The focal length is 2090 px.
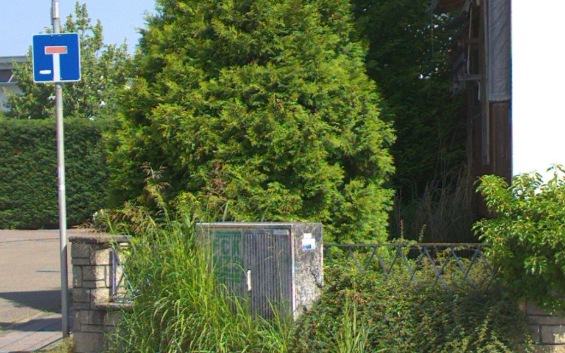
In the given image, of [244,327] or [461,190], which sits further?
[461,190]

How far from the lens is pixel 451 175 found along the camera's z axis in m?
26.3

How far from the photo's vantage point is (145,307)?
17.0m

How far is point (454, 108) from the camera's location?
2706 cm

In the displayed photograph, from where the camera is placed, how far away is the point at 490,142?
2569 cm

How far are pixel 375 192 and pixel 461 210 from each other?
3.29 metres

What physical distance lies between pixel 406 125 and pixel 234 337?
6977mm

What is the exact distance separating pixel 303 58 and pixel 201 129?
1.29m

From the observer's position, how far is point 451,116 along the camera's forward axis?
2705 centimetres

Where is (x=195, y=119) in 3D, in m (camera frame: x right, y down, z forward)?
(-0.89, -0.58, 21.31)

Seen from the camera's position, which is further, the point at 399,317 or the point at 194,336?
the point at 194,336

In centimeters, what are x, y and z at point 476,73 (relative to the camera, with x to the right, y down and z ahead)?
(220, -116, 2367)

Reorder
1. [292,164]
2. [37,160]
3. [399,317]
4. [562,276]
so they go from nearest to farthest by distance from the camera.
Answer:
[562,276], [399,317], [292,164], [37,160]

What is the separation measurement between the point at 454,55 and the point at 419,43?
507 millimetres

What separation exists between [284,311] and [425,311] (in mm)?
1244

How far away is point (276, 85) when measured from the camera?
21.3m

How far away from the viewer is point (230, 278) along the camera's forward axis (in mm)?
16123

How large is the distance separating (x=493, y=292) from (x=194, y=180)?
730cm

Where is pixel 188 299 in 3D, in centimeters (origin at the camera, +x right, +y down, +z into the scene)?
(-74, 96, 1628)

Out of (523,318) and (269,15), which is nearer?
(523,318)

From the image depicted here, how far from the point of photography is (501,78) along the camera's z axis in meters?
22.3

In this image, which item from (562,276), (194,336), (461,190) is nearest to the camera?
(562,276)

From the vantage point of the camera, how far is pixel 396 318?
15.2 meters
